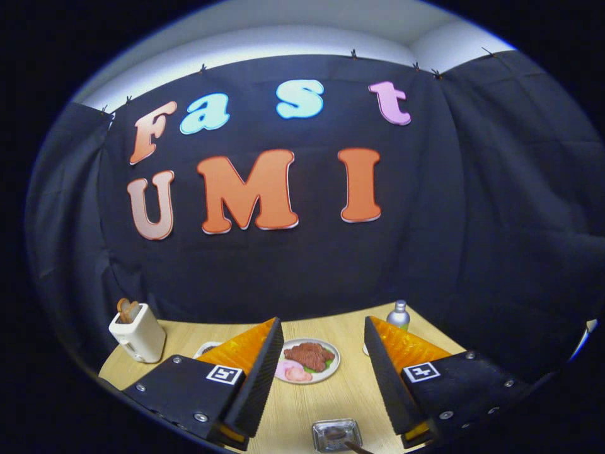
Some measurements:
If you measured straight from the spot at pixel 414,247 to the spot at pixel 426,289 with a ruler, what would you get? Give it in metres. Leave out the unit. 0.248
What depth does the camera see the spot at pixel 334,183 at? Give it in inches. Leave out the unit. 29.4
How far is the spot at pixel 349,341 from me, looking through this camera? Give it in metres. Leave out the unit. 0.541
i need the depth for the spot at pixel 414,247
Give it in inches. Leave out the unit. 31.3
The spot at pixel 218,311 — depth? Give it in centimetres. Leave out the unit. 83.8
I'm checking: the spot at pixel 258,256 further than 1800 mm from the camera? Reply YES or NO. NO
